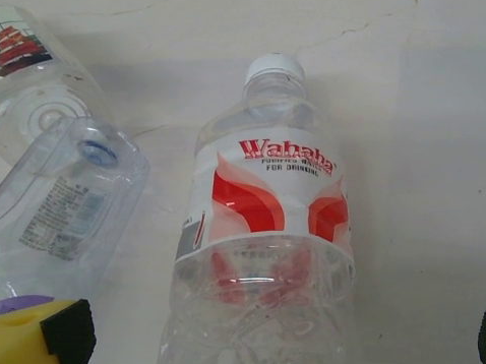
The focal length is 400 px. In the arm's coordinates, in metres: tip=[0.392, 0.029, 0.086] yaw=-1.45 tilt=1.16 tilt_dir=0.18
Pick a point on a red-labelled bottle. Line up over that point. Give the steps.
Red-labelled bottle: at (267, 231)
Spot straight below the gripper: (294, 343)
Gap right in the image ≈ -0.007 m
Gap up in the image ≈ 0.031 m
Image right, in the arm's axes = (cos(yaw), sin(yaw)) = (cos(-1.45), sin(-1.45)) = (0.121, -0.993)
Image up, in the arm's axes = (-sin(yaw), cos(yaw)) = (0.993, 0.121)
Move = gap right * image right + gap up * image up = -0.007 * (0.121, -0.993) + 0.031 * (0.993, 0.121) = (0.030, 0.011) m
New position = tip + move = (0.392, 0.029) + (0.030, 0.011) = (0.422, 0.040) m
Distance to move = sqrt(0.030^2 + 0.011^2) = 0.032 m
Already lined up (within 0.02 m)? 0.032 >= 0.02, so no
